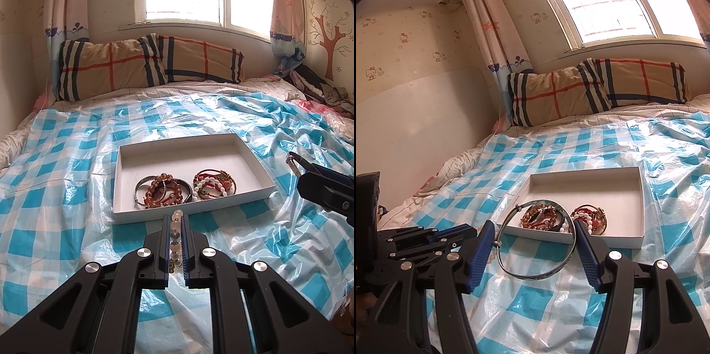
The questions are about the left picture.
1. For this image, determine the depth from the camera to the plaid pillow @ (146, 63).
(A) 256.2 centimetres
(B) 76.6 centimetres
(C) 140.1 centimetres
B
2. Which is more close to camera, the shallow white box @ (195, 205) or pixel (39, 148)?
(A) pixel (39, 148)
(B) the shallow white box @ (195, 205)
B
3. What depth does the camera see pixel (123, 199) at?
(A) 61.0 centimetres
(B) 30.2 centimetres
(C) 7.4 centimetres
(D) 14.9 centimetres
B
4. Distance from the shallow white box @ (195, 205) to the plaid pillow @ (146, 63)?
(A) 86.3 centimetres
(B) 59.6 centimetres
A
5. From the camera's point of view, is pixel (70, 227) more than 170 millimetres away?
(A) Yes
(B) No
A
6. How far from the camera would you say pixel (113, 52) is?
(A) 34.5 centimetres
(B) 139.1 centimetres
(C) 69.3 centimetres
C
